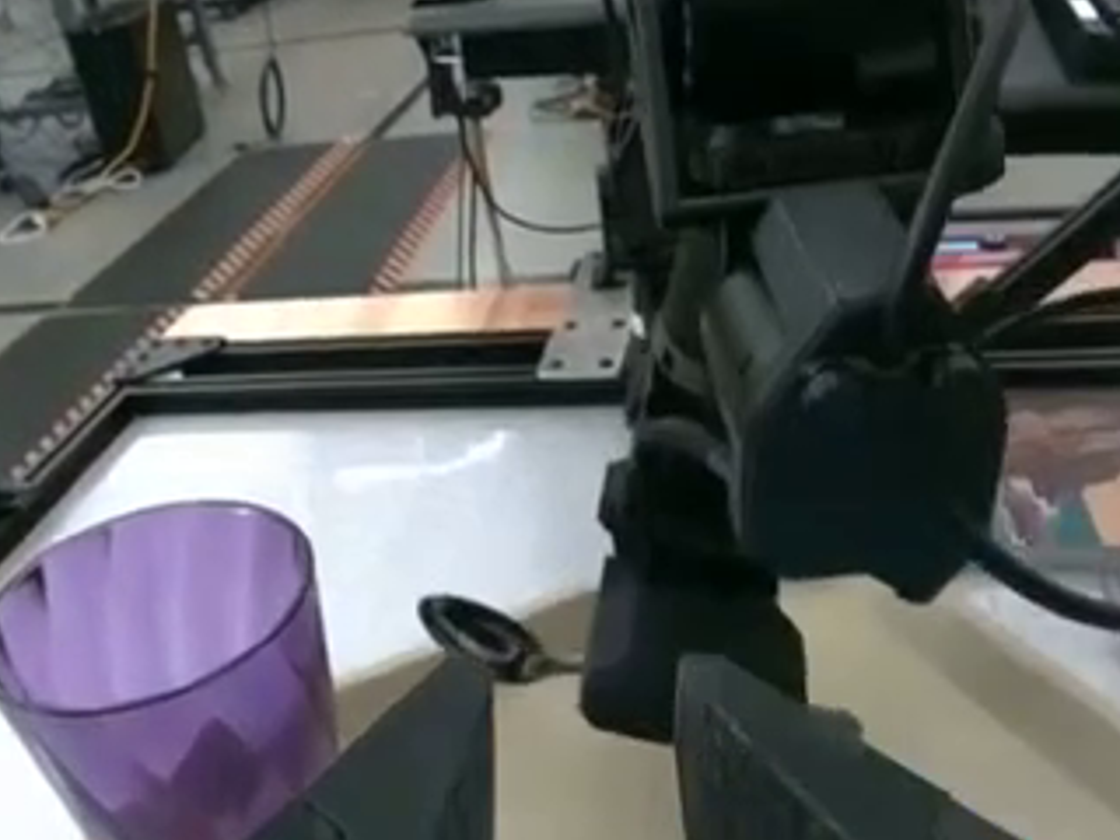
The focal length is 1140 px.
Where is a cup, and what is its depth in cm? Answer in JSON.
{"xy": [148, 645], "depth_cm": 36.0}
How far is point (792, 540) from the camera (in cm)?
23.2
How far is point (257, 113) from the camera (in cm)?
461.1
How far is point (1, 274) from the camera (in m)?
3.515
